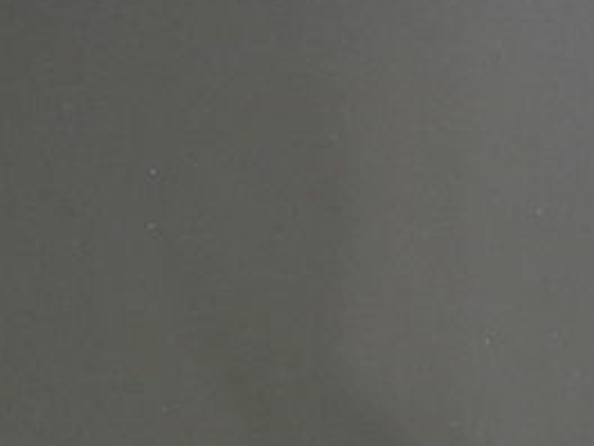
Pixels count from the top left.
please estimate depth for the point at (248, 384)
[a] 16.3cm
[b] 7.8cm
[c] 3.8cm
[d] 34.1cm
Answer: d
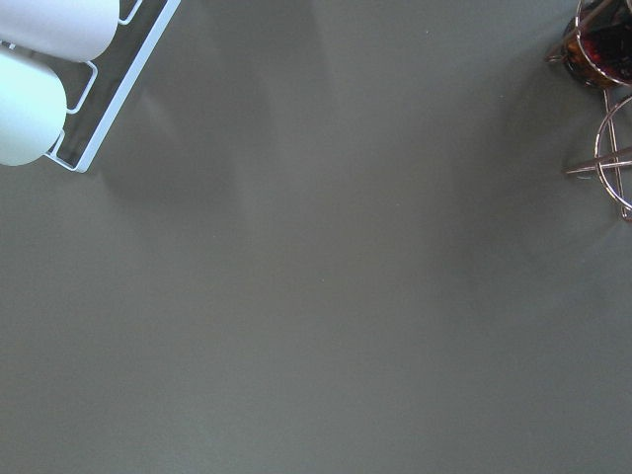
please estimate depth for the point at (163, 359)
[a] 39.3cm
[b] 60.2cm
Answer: a
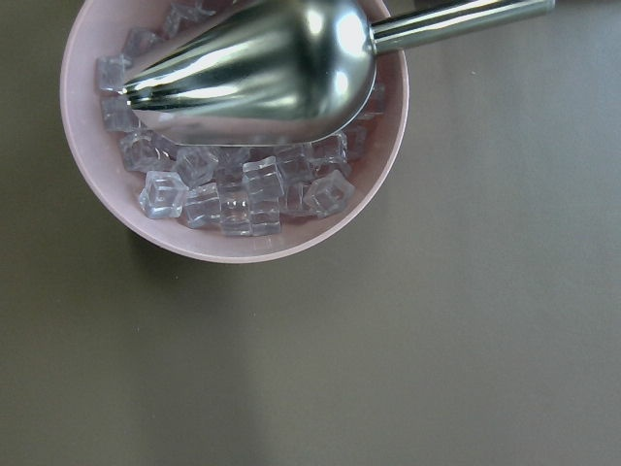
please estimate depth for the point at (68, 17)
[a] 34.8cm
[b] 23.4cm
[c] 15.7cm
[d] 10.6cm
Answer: a
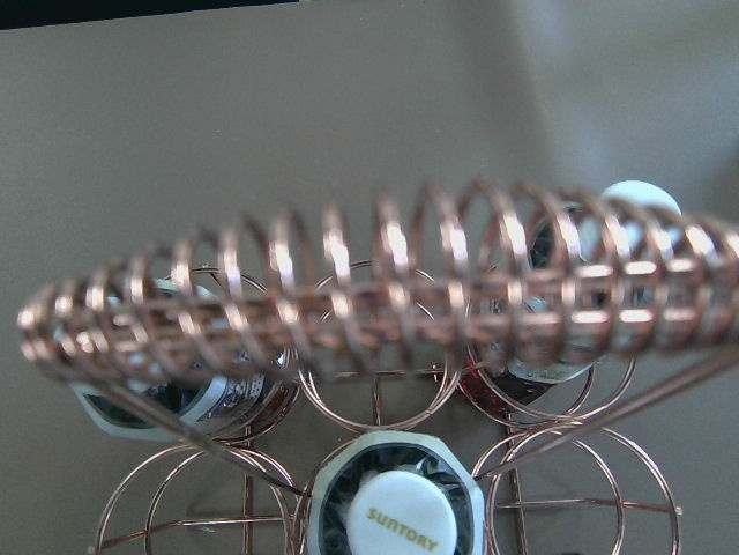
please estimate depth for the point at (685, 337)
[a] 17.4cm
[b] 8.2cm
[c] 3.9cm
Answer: b
